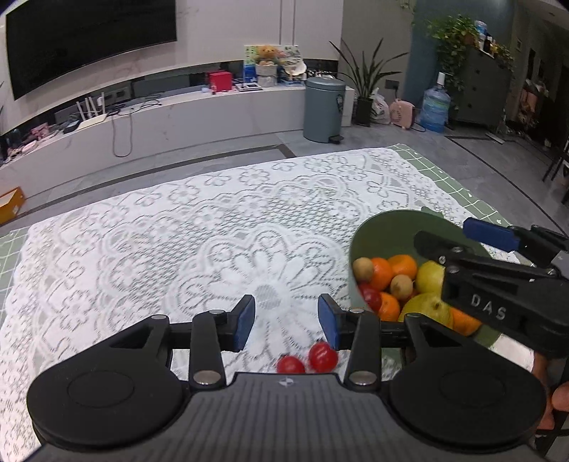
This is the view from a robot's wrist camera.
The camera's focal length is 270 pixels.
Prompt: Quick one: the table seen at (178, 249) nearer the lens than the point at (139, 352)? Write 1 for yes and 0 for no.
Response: 0

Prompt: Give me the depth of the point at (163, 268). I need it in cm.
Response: 33.9 cm

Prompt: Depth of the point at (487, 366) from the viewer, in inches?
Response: 2.1 in

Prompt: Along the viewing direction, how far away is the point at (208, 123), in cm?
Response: 150.3 cm

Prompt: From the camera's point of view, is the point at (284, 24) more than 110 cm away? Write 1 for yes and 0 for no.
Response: 1

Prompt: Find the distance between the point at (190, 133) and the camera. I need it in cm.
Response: 149.7 cm

